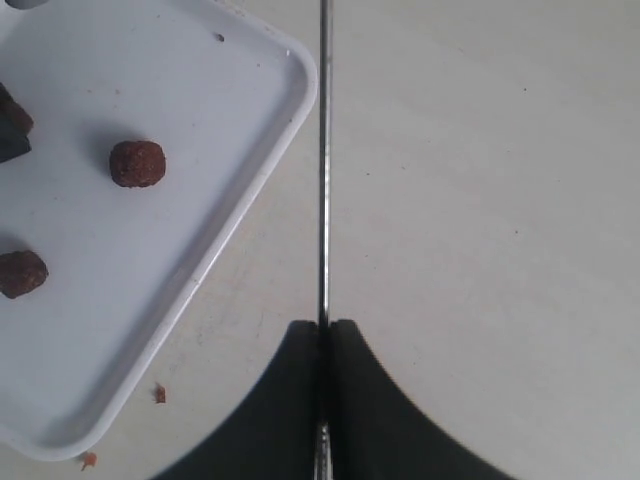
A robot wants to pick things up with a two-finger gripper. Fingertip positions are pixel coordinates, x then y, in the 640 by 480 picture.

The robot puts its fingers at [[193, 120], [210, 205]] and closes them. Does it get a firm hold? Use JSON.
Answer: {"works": false, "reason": "misses"}

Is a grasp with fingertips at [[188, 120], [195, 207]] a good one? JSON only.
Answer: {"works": false, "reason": "misses"}

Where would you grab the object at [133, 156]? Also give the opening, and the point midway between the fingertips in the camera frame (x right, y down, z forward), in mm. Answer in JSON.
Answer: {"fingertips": [[98, 170], [187, 167]], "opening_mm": 48, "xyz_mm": [-96, -28, 272]}

